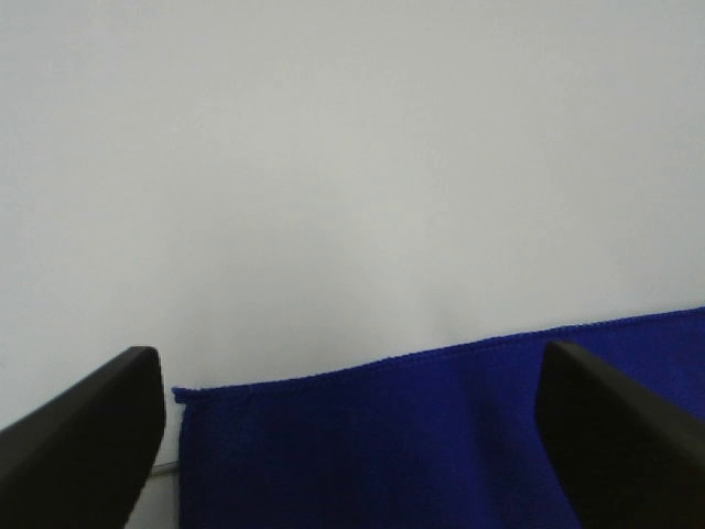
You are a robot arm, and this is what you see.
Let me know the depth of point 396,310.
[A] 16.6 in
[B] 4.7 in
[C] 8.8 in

[C] 8.8 in

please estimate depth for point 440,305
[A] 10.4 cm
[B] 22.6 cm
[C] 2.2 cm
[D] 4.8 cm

[B] 22.6 cm

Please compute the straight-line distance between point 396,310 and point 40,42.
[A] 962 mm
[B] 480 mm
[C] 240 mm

[C] 240 mm

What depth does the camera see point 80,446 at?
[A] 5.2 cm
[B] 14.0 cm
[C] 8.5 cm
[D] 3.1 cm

[C] 8.5 cm

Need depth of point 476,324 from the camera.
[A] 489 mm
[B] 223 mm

[B] 223 mm

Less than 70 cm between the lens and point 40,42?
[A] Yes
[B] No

[A] Yes

